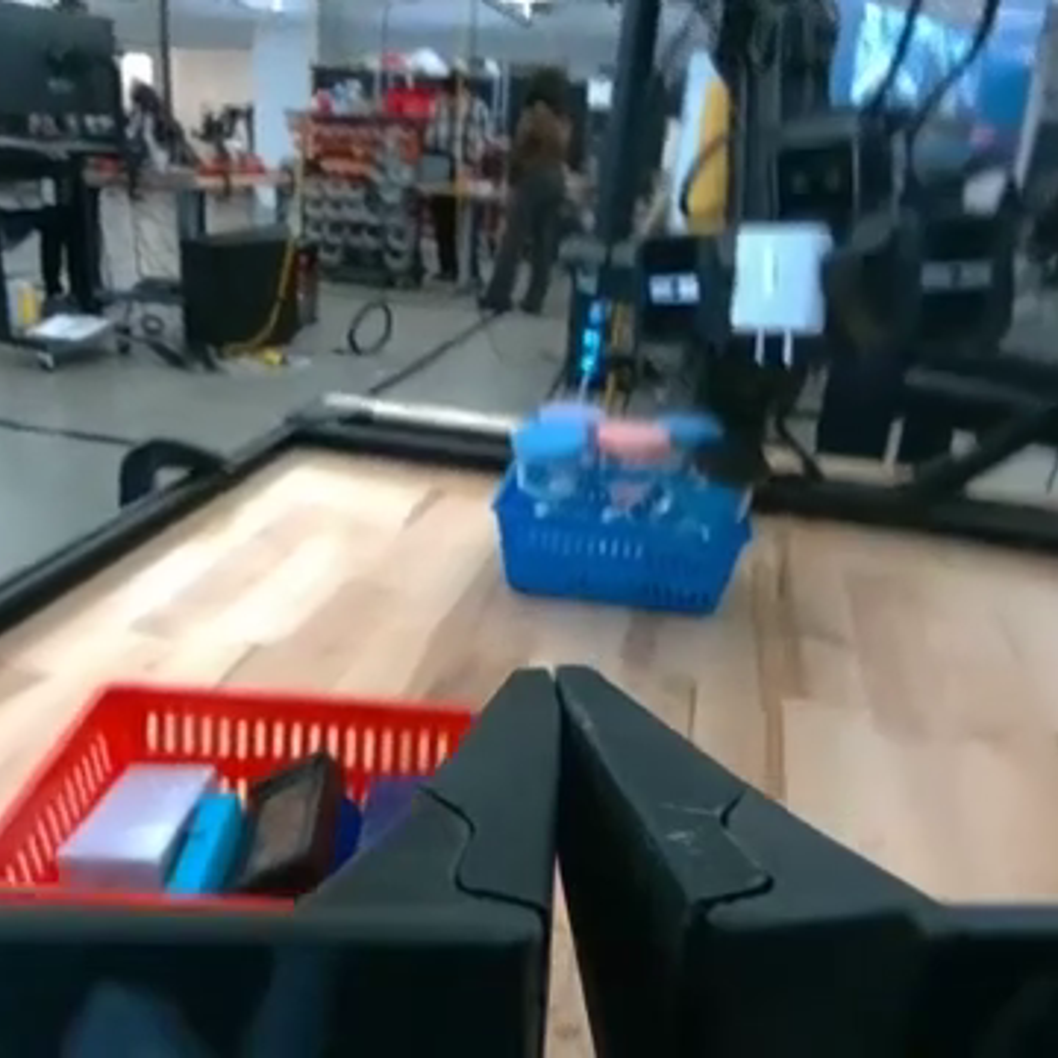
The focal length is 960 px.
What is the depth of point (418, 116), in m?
4.82
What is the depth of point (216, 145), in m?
4.96
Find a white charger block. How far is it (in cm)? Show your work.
Position in the image: (783, 251)
Endpoints: (775, 334), (784, 223)
Size in pixels = √((784 - 775)² + (334 - 223)²) = 111 px
Actual size ≈ 5.0 cm
Distance = focal length × actual size / size in pixels = 960 × 5.0 / 111 = 43.2 cm
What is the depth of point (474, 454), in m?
0.80
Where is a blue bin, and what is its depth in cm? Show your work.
Position in the image: (650, 562)
Endpoints: (500, 543), (741, 547)
Size in pixels = √((741 - 500)² + (547 - 543)²) = 241 px
Actual size ≈ 14.0 cm
Distance = focal length × actual size / size in pixels = 960 × 14.0 / 241 = 55.8 cm
